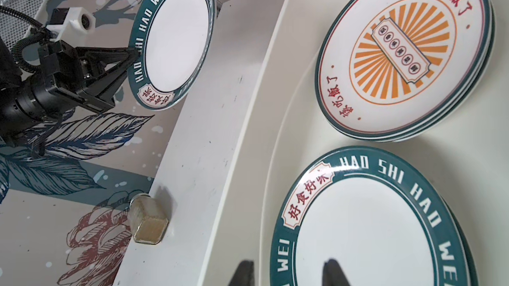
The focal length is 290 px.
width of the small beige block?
2.9 inches

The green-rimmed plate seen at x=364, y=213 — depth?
10.3 inches

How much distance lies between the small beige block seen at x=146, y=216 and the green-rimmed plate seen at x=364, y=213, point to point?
17.1 inches

